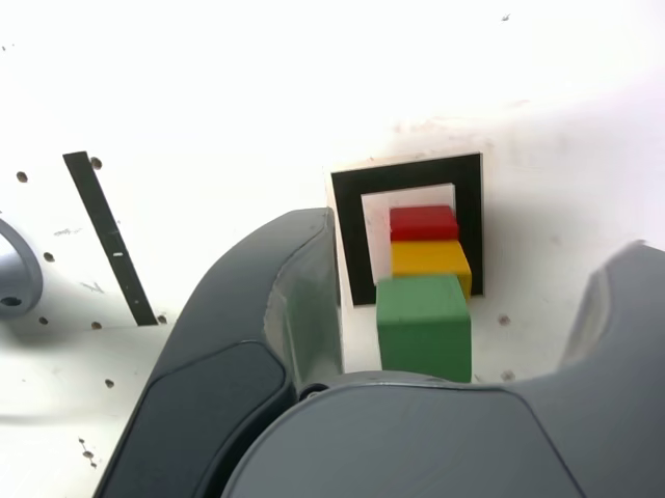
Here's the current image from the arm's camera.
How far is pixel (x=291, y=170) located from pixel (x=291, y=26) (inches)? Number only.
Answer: 3.4
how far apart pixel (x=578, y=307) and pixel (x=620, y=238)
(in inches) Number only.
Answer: 2.2
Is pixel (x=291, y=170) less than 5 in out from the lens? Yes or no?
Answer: No
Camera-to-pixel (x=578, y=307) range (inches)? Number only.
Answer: 11.4
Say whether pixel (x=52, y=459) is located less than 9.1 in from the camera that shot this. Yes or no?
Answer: No
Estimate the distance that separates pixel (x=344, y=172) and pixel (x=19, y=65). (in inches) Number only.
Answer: 8.9
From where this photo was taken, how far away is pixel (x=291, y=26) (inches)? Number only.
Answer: 9.3
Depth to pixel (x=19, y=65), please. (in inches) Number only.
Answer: 10.5
